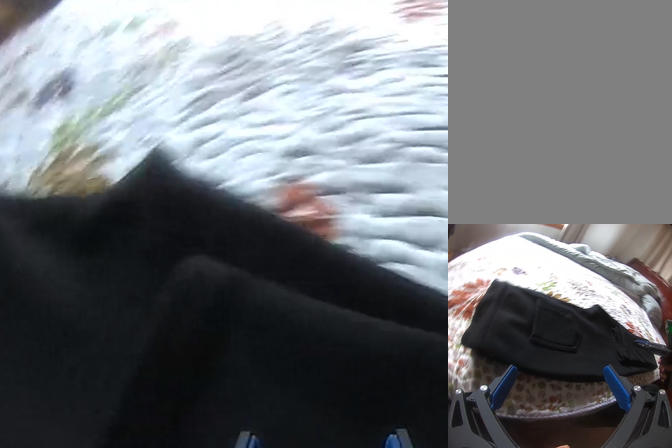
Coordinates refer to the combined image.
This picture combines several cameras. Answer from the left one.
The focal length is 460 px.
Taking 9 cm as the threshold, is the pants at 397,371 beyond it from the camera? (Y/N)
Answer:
Y
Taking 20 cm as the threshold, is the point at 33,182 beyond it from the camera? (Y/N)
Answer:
Y
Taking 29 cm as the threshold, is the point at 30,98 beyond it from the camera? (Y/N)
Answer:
Y
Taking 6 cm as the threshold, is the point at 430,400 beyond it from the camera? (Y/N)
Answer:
Y
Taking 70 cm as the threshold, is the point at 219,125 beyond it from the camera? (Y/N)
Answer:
N
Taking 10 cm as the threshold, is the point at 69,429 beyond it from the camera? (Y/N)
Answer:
Y
